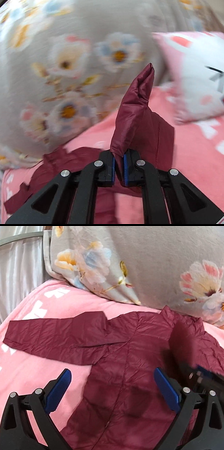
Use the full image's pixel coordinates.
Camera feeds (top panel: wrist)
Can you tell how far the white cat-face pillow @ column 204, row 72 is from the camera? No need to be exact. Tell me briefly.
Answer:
20 centimetres or so.
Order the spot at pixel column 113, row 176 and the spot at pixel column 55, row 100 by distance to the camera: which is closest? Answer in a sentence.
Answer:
The spot at pixel column 113, row 176 is nearer the lens.
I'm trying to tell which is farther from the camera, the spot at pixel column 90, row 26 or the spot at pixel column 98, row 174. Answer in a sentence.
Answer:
The spot at pixel column 90, row 26, it's more distant.
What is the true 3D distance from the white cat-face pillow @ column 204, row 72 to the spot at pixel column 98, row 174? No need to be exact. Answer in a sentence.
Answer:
They're about 33 centimetres apart.
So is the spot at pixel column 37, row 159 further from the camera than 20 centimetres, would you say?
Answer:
Yes
